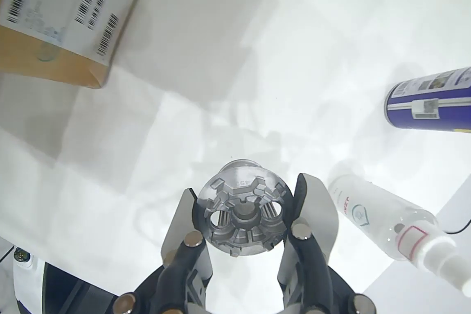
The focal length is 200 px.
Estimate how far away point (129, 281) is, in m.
0.24
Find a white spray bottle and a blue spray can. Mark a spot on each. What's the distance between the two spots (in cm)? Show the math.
White spray bottle: at (386, 226), depth: about 12.8 cm
Blue spray can: at (451, 97), depth: about 11.8 cm
Gap in the image plane: about 9.4 cm
Depth gap = 12.8 - 11.8 = 1.0 cm
Straight-line distance = sqrt(gap in the image plane^2 + depth gap^2) = sqrt(9.4^2 + 1.0^2) = 9.5 cm
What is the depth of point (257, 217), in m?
0.11
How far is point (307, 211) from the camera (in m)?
0.09
